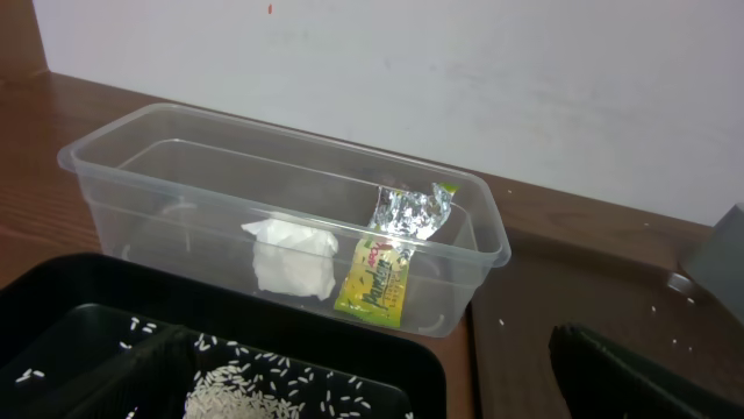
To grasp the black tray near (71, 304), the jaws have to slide left.
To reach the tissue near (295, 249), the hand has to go left.
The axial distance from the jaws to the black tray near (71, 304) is 13.1 cm.
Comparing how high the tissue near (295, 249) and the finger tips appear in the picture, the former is higher.
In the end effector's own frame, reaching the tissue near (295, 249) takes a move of 5.5 cm to the left, 7.1 cm down and 15.7 cm forward.
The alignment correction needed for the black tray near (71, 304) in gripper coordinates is 20.9 cm to the left and 10.0 cm down.
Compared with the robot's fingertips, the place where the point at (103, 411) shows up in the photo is lower.
